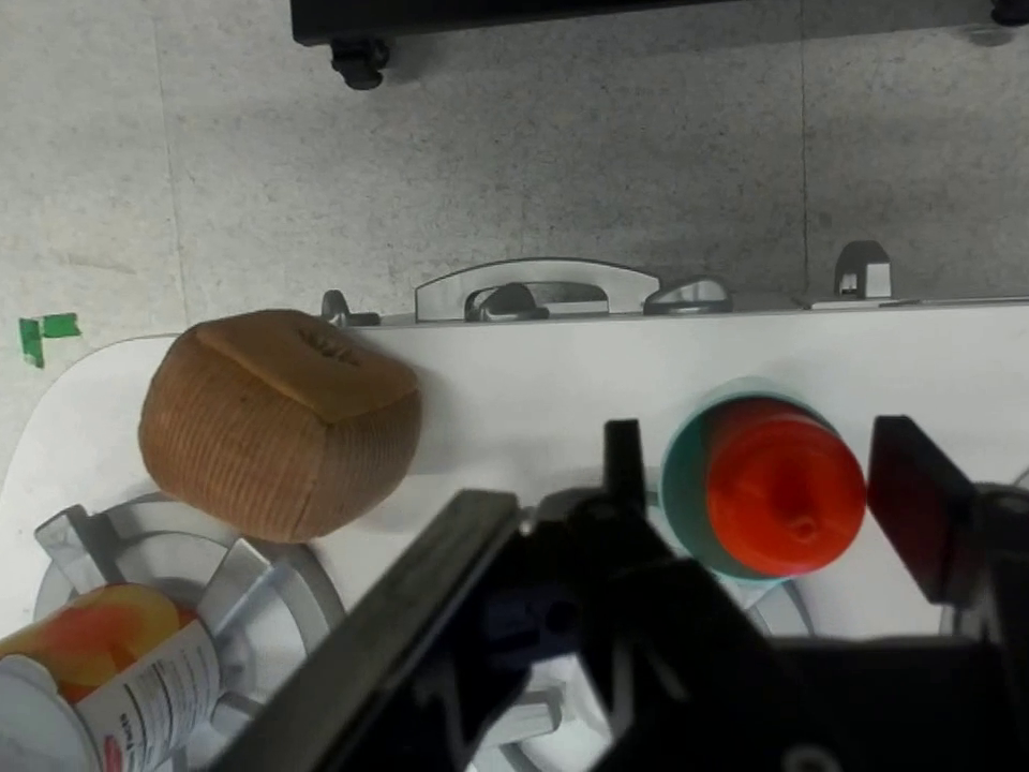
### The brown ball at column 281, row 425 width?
Looks like 3.0 inches.

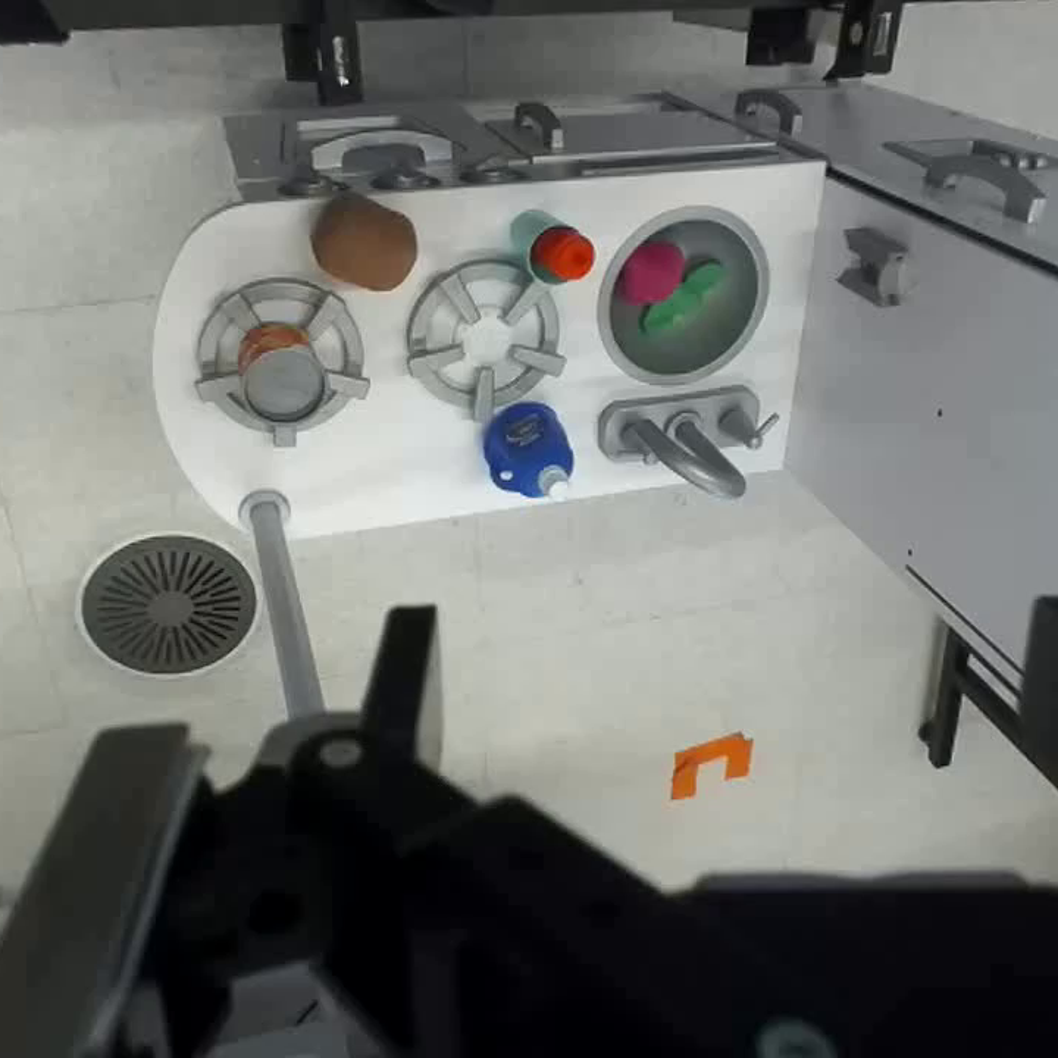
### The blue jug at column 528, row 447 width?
Looks like 3.0 inches.

